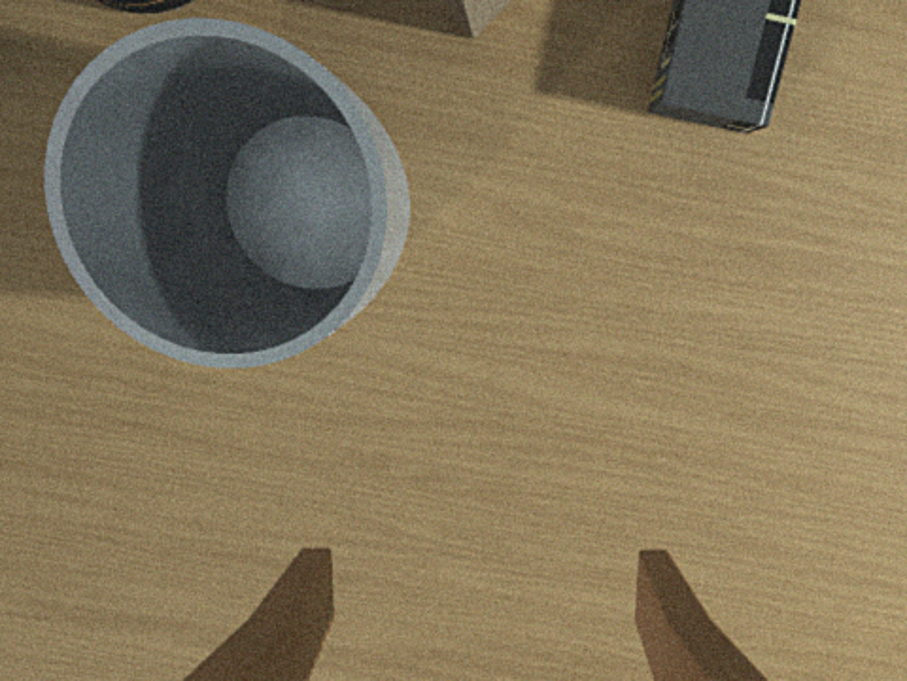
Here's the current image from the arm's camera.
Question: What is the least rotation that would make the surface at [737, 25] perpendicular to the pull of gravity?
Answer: approx. 0°

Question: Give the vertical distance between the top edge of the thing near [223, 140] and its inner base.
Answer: approx. 7.8 centimeters

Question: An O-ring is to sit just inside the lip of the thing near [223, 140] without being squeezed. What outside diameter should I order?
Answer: approx. 8.1 centimeters

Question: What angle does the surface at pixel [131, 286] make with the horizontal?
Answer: approx. 89°

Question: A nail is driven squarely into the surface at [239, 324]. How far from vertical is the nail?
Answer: approx. 86°

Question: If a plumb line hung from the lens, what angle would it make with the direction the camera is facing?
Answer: approx. 13°

